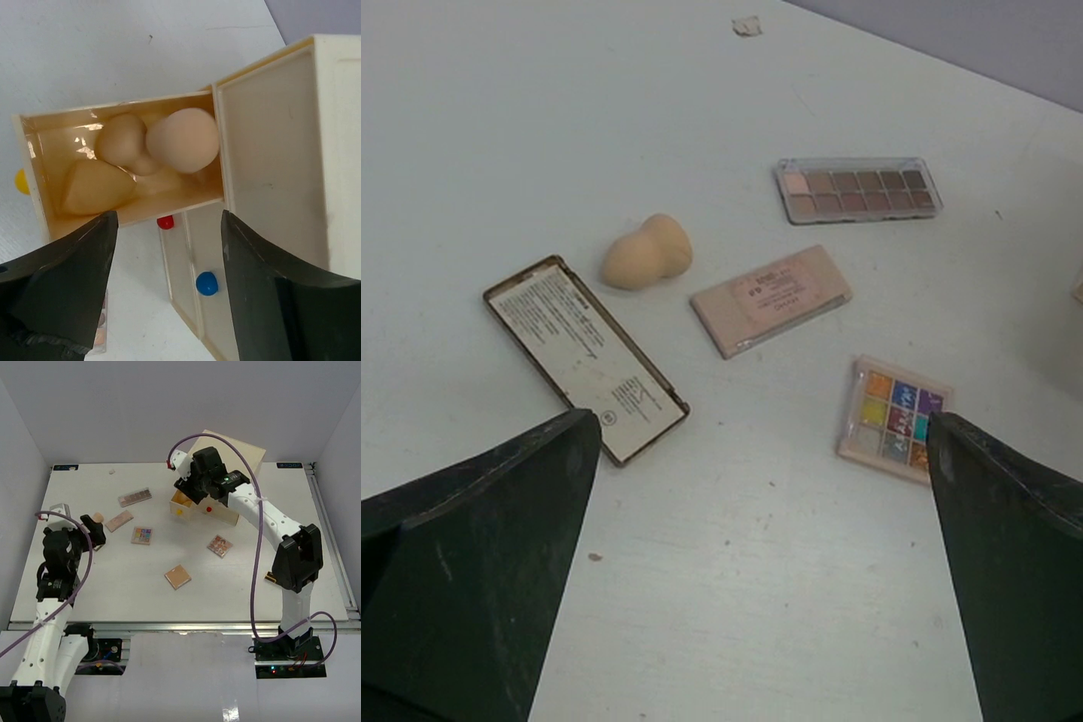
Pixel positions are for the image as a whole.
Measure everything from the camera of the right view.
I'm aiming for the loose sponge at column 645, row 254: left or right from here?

Left, as far as I can tell.

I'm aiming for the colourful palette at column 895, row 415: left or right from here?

Right, as far as I can tell.

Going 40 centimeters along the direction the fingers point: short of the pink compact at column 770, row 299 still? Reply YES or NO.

NO.

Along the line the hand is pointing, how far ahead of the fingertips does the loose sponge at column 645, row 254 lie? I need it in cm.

Still 19.4 centimeters.

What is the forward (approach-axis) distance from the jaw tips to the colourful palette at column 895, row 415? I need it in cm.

Around 14.1 centimeters forward.

